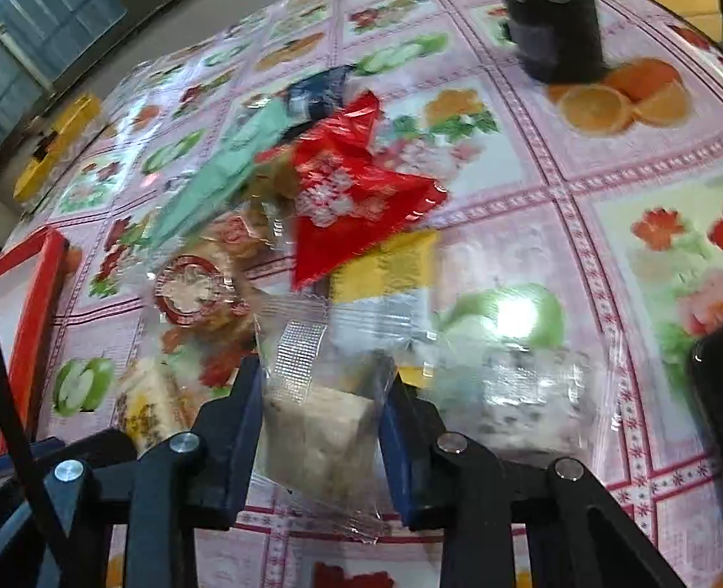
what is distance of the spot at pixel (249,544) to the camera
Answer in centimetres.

It's 12.6 centimetres away.

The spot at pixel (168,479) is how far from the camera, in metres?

0.064 metres, roughly.

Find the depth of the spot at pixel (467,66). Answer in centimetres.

Its depth is about 23.1 centimetres.

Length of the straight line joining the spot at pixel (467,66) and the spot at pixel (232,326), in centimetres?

Somewhere around 22.2 centimetres.

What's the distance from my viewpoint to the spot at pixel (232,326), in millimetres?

182 millimetres from the camera.

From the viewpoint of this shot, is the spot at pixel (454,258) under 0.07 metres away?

no

